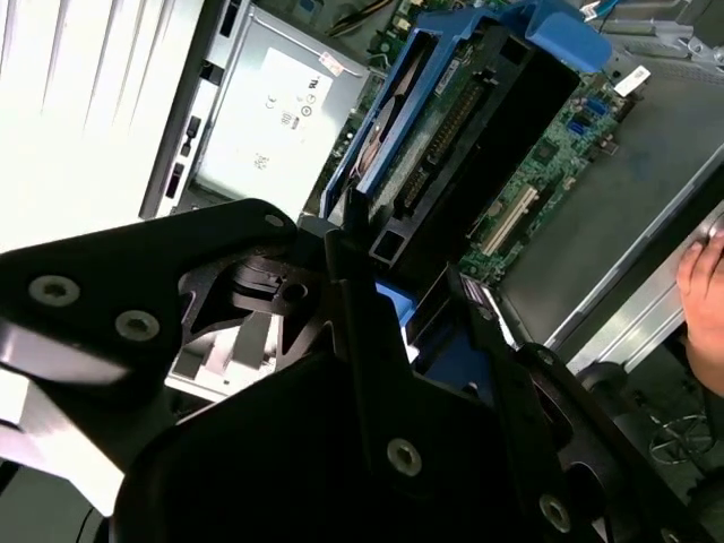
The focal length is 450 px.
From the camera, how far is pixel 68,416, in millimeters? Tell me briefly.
The camera is separated from pixel 68,416 by 63 millimeters.
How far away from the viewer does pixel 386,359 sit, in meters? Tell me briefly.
The camera is separated from pixel 386,359 by 0.083 meters.
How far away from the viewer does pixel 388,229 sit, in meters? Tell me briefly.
The camera sees pixel 388,229 at a depth of 0.141 meters.
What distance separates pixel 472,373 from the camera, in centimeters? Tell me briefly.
The distance between the lens and pixel 472,373 is 10.4 centimeters.
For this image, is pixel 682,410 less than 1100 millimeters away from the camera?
no
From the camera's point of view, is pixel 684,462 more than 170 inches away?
no
